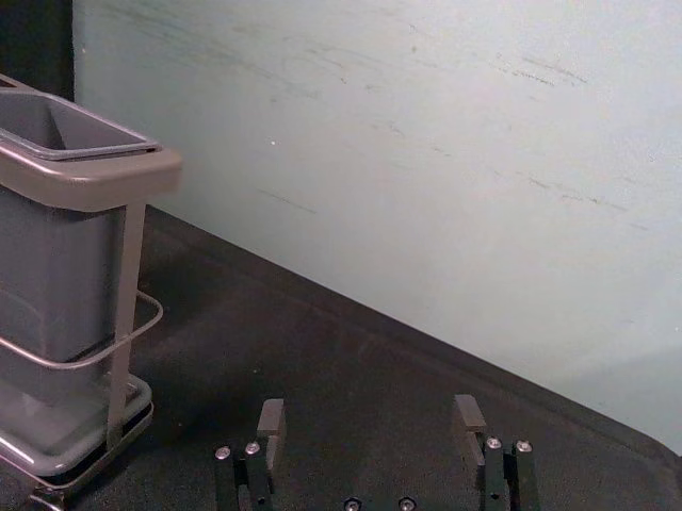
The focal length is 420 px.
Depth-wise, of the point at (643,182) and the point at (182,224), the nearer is the point at (182,224).
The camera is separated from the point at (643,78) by 0.531 m.
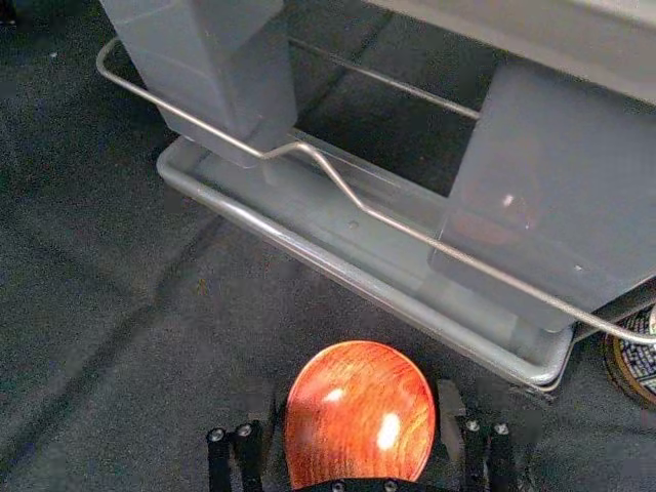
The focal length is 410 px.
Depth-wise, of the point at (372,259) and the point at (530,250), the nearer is the point at (530,250).
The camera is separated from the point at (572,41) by 0.063 m.
